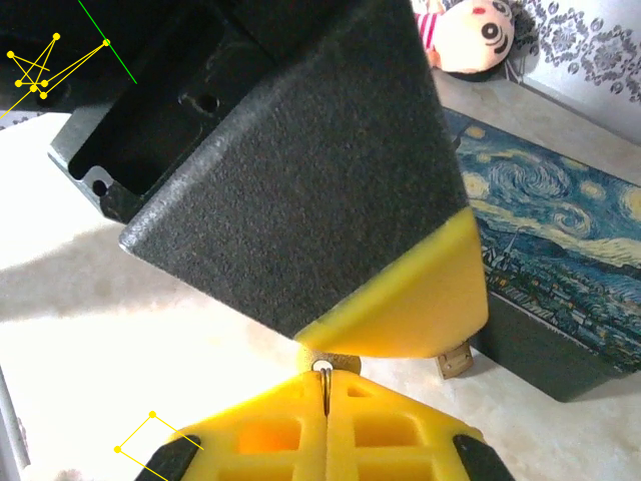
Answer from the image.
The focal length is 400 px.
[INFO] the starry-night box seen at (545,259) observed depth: 0.29 m
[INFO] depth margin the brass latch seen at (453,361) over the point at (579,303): 0.05 m
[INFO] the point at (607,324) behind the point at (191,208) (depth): 0.20 m
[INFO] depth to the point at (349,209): 0.06 m
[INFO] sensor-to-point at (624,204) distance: 0.32 m
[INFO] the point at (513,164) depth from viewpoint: 0.35 m
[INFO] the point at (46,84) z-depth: 0.06 m
